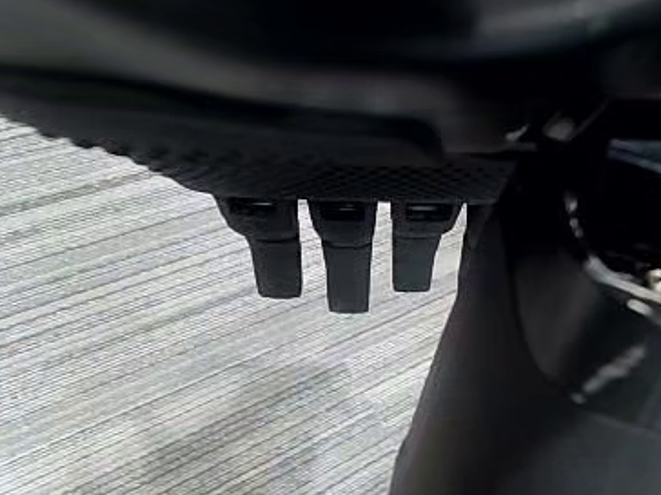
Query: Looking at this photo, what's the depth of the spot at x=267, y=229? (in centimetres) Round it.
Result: Maybe 13 cm.
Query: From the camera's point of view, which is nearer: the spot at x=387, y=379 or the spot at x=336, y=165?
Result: The spot at x=336, y=165.
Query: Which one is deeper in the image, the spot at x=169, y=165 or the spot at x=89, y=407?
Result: It would be the spot at x=89, y=407.
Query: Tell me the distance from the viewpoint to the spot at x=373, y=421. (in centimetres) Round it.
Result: The camera is 55 cm from the spot at x=373, y=421.
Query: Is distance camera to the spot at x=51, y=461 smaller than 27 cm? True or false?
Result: false
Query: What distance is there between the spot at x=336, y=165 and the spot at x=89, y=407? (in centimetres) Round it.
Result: That's roughly 52 cm.
